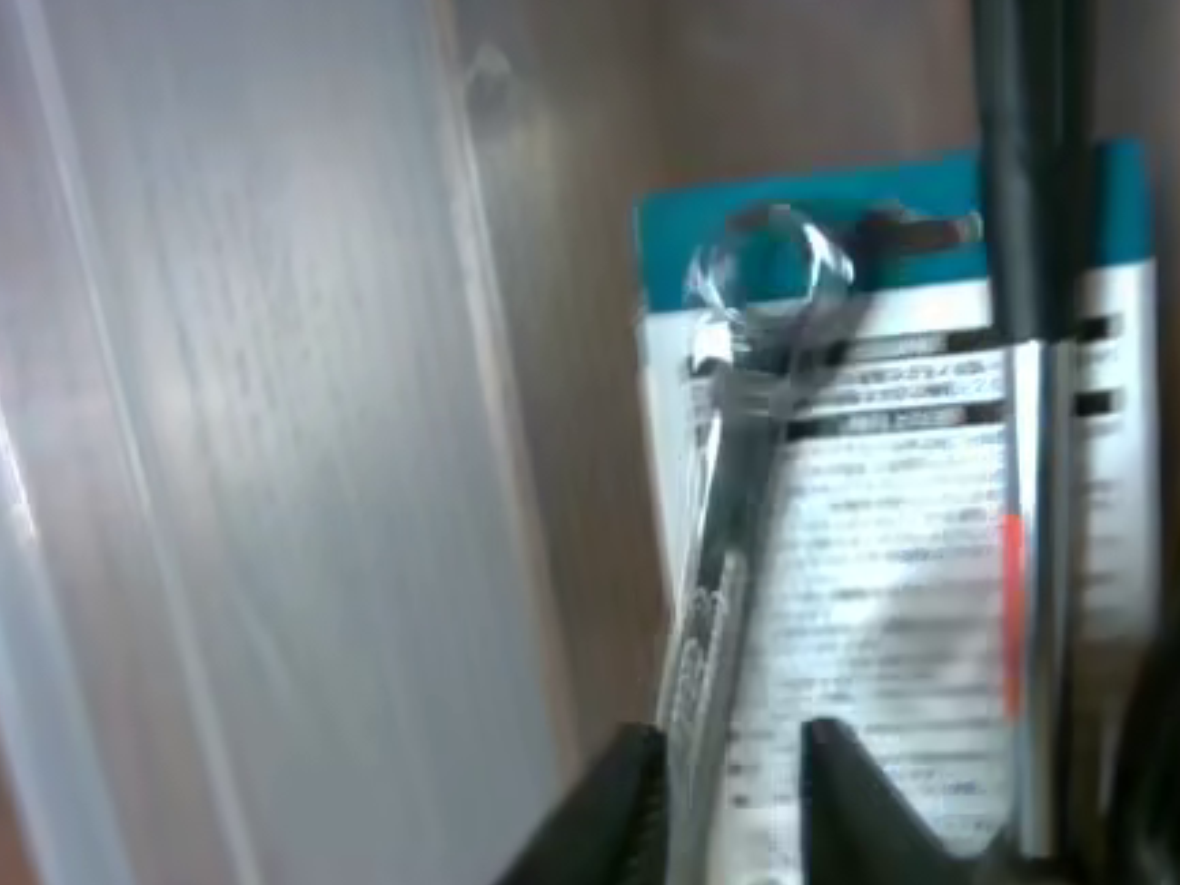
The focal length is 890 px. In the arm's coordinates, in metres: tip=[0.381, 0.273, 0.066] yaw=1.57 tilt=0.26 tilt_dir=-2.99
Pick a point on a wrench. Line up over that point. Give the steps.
Wrench: at (726, 499)
Where the gripper would land: (730, 633)
Error right in the image: about 0.000 m
Error up in the image: about 0.022 m
Image right, in the arm's axes = (cos(yaw), sin(yaw)) = (cos(1.57), sin(1.57)) = (0.001, 1.000)
Image up, in the arm's axes = (-sin(yaw), cos(yaw)) = (-1.000, 0.001)
Move = error right * image right + error up * image up = 0.000 * (0.001, 1.000) + 0.022 * (-1.000, 0.001) = (-0.022, 0.000) m
Target = tip + move = (0.381, 0.273) + (-0.022, 0.000) = (0.359, 0.273) m
Length of the move = sqrt((-0.022)^2 + 0.000^2) = 0.022 m
Lined up already (within 0.02 m)? 0.022 >= 0.02, so no
